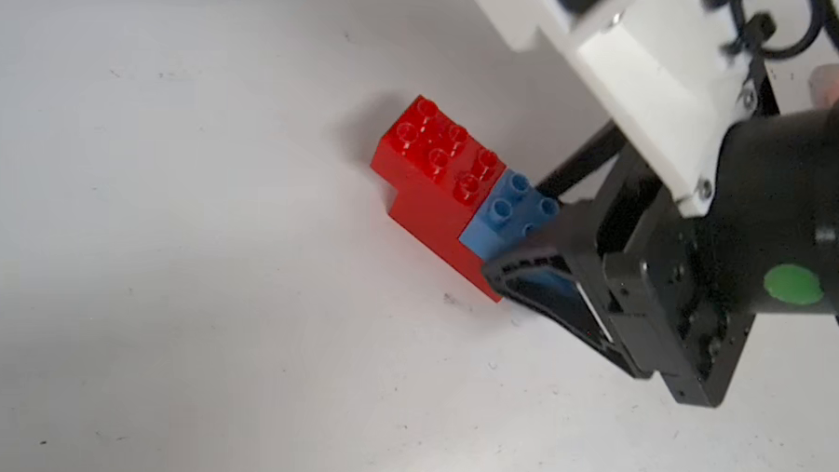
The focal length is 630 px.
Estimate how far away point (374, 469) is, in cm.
24.7
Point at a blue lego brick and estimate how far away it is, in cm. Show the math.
Position in the image: (514, 210)
Endpoints: (479, 257), (534, 189)
Size in the image = √((534 − 479)² + (257 − 189)²) = 87 px
Real size ≈ 3.6 cm
Distance = focal length × real size / size in the image = 630 × 3.6 / 87 = 26.1 cm
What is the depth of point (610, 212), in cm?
19.1
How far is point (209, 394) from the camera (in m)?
0.236
